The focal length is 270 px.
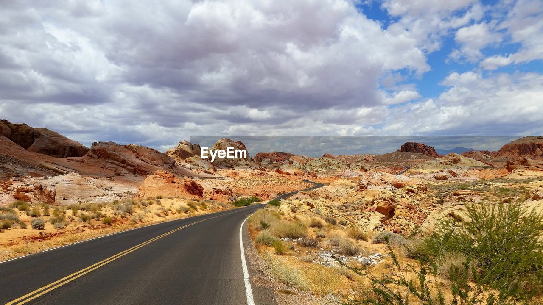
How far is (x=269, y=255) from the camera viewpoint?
10539 mm

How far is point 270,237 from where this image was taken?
1330 centimetres

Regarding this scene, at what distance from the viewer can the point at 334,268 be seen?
8.99 meters

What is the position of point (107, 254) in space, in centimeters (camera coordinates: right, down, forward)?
(-639, 398, 1073)

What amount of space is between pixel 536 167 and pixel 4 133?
4519 inches

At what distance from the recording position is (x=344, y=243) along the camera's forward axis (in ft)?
40.3

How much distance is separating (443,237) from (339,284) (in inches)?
153

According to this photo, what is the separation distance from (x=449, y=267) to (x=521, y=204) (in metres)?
2.88

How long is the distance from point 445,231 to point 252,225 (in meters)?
11.8

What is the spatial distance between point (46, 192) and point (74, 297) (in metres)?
29.5

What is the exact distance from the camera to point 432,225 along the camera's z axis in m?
16.3

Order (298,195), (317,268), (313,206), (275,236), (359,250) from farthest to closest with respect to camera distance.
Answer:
(298,195) → (313,206) → (275,236) → (359,250) → (317,268)

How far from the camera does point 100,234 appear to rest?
16703 millimetres

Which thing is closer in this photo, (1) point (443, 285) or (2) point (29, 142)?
(1) point (443, 285)

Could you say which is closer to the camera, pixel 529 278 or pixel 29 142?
pixel 529 278

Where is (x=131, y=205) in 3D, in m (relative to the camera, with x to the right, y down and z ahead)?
(-13.95, 5.31, 27.44)

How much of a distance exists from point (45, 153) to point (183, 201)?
51681 mm

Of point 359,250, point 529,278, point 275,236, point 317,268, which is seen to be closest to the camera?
point 529,278

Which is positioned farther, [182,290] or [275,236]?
[275,236]

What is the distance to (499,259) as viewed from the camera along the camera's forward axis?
6.43 meters

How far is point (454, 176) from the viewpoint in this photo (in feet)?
196

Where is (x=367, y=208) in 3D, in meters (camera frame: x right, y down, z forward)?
(7.83, 4.55, 22.41)

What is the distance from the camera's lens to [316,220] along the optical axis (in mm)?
19125
